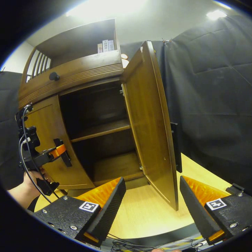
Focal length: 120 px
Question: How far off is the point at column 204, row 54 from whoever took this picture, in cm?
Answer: 51.5cm

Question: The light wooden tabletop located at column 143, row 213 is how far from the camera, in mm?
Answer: 339mm

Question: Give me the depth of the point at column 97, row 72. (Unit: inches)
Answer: 15.4in

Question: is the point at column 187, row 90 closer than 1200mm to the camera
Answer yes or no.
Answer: yes

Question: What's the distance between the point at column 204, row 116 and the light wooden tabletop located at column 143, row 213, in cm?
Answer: 82.2cm

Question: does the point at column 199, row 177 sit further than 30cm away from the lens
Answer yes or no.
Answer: yes

